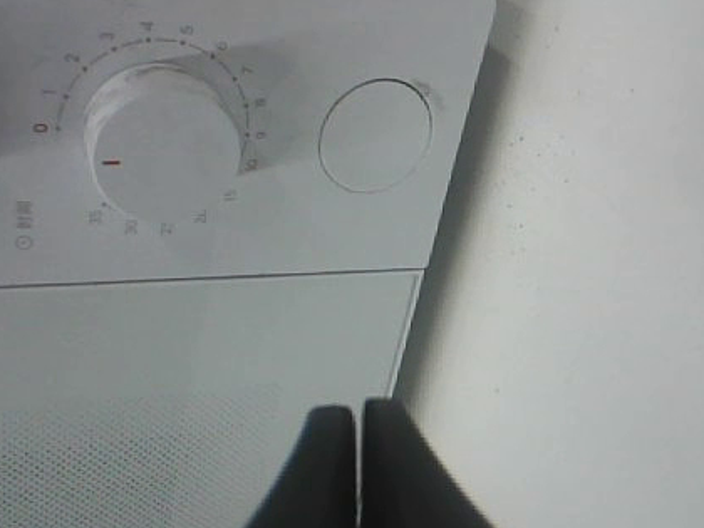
The depth gap between point 98,134 and the farther microwave near 5,379 is 0.04 m.
The depth gap between point 129,198 and the farther door near 56,429 is 0.04 m.
The depth gap between point 201,36 and the farther point 434,161 is 0.04 m.
The depth gap between point 131,175 and the farther point 146,309 is 0.04 m.
The straight-line distance between the round button near 372,136 and point 129,198 is 0.07 m.
The distance from the camera to the round button near 372,136 is 0.23 m.
